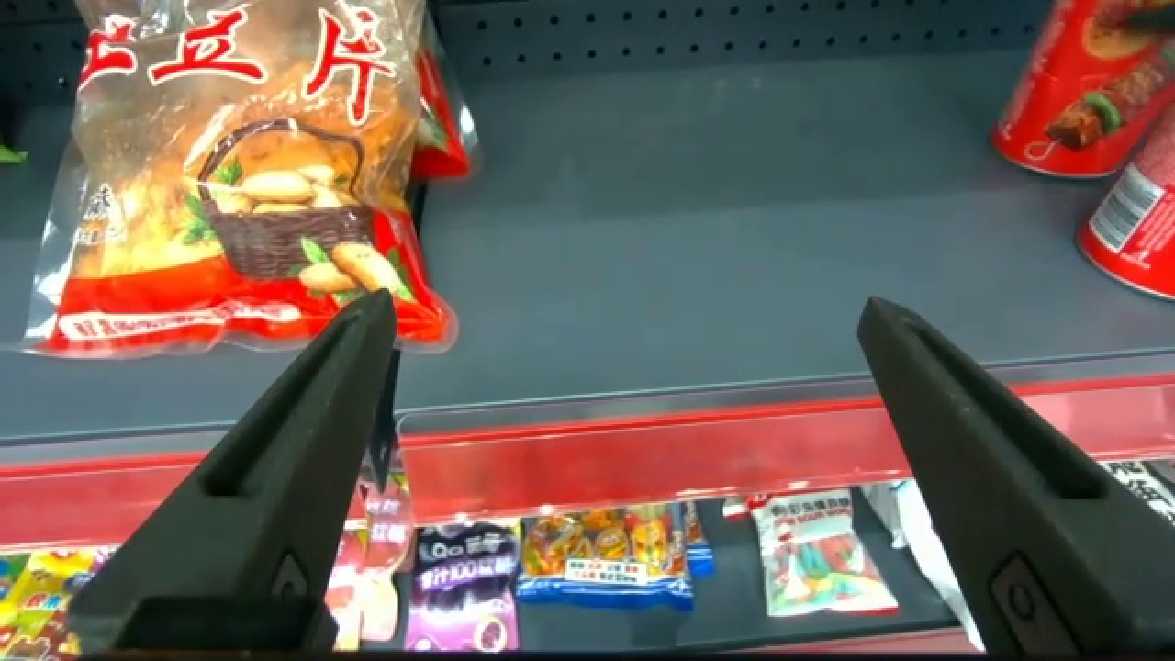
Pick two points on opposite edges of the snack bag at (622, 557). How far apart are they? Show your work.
Physical span ~ 14.5 cm
Edge pixels: (524, 557), (683, 557)
Span in the image = 683 - 524 = 159 px
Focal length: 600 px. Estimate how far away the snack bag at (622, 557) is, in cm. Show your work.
Distance = focal length * physical span / span in the image = 600 * 14.5 / 159 = 54.7 cm
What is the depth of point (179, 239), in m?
0.237
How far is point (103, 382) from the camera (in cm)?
23.9
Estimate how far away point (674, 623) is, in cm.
52.0
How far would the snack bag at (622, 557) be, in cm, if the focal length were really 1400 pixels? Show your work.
Distance = focal length * physical span / span in the image = 1400 * 14.5 / 159 = 127.7 cm
